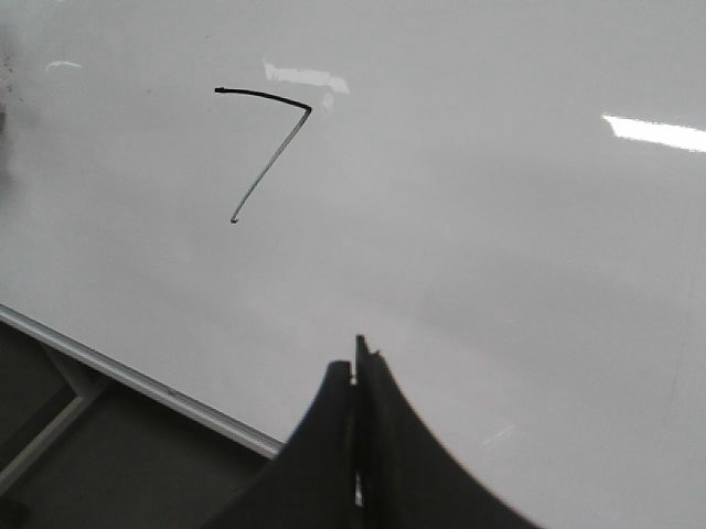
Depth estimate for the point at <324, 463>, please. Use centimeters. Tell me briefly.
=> The point at <324, 463> lies at roughly 7.5 centimeters from the camera.
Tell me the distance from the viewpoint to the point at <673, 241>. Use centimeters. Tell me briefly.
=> The camera sees the point at <673, 241> at a depth of 29.5 centimeters.
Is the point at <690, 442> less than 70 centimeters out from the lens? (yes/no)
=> yes
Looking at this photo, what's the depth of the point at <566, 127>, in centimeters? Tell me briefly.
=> The z-distance from the camera to the point at <566, 127> is 31.1 centimeters.
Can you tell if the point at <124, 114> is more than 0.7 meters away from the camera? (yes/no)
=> no
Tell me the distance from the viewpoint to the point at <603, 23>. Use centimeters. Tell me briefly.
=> From the lens, the point at <603, 23> is about 29.6 centimeters away.
